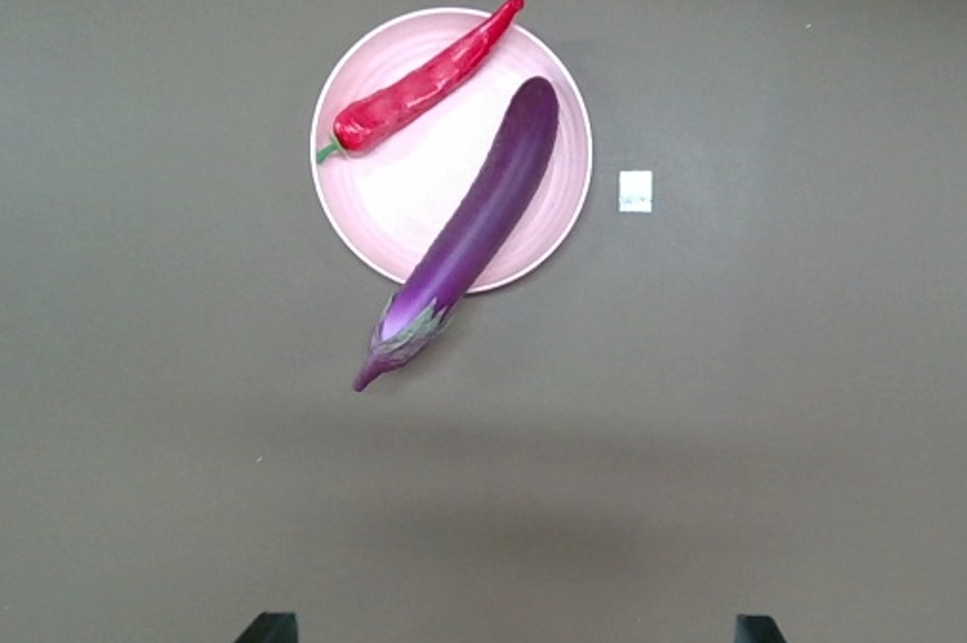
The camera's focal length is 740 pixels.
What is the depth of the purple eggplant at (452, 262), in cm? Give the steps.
True size ≈ 22.6 cm
Opposite edges: (386, 372), (555, 94)
Size in pixels = sqrt((555 - 386)^2 + (372 - 94)^2) = 325 px
Depth = focal length * true size / size in pixels = 740 * 22.6 / 325 = 51.5 cm
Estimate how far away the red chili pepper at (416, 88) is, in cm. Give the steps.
True size ≈ 15.9 cm
Opposite edges: (316, 155), (506, 29)
Size in pixels = sqrt((506 - 316)^2 + (155 - 29)^2) = 228 px
Depth = focal length * true size / size in pixels = 740 * 15.9 / 228 = 51.6 cm
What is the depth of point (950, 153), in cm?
54.8
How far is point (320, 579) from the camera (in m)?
0.569
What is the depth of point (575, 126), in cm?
52.5
